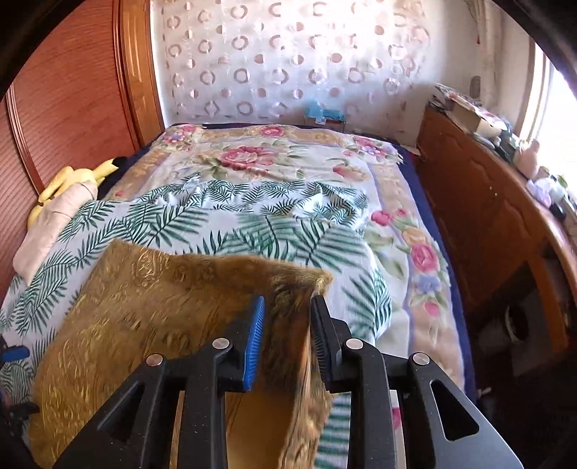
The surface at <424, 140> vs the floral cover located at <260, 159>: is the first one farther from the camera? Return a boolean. true
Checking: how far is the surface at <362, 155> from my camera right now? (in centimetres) Somewhere near 93.7 cm.
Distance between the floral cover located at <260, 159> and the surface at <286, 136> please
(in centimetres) 27.7 cm or so.
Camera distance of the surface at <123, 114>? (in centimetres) Roughly 78.8 cm from the viewpoint.
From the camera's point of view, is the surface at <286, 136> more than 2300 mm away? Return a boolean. false
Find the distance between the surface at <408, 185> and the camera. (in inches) That's 31.4 in.
